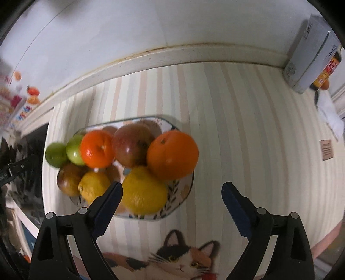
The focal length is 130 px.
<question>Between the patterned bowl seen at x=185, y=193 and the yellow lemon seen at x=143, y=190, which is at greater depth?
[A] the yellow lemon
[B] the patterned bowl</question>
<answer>[B]</answer>
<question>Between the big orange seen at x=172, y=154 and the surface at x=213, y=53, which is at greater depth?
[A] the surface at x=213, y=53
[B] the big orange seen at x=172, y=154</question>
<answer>[A]</answer>
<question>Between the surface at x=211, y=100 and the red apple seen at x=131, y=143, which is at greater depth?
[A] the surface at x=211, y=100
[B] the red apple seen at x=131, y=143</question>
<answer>[A]</answer>
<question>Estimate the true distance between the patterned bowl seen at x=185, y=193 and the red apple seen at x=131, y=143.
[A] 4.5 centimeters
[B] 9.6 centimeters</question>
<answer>[B]</answer>
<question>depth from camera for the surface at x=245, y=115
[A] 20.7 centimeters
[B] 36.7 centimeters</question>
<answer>[A]</answer>
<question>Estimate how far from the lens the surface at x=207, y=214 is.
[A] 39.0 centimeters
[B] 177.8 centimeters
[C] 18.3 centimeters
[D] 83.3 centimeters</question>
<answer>[C]</answer>
